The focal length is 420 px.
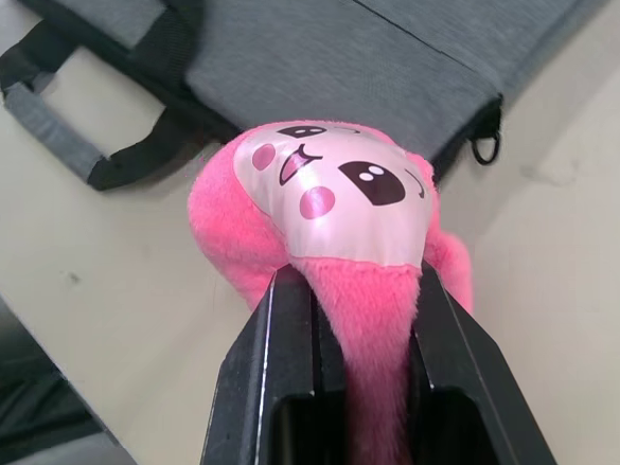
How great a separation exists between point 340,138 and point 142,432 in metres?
0.138

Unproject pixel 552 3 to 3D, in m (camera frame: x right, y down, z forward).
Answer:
(0.104, -0.098, 0.175)

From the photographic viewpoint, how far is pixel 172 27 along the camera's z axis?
0.665ft

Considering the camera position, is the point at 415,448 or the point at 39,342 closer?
the point at 415,448

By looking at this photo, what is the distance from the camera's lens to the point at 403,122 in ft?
0.515

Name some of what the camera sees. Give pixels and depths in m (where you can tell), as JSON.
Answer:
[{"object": "pink plush toy", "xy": [332, 200], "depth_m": 0.066}, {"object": "small black ring", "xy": [483, 144]}]

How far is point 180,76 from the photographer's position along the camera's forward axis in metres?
0.196

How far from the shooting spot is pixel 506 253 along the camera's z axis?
166mm

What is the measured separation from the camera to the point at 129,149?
20.4cm

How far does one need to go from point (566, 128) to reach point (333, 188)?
16.1 centimetres

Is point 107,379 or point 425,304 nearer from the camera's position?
point 425,304

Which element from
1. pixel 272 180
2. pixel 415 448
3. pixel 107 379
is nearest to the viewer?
pixel 415 448

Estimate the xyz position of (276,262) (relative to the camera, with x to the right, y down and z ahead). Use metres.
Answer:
(-0.008, 0.007, 0.094)

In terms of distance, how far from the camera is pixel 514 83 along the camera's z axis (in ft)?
0.543

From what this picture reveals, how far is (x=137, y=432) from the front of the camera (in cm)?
15.7

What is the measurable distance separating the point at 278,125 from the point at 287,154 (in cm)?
2.8

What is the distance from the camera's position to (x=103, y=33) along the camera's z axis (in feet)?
0.706

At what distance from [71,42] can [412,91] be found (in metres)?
0.223
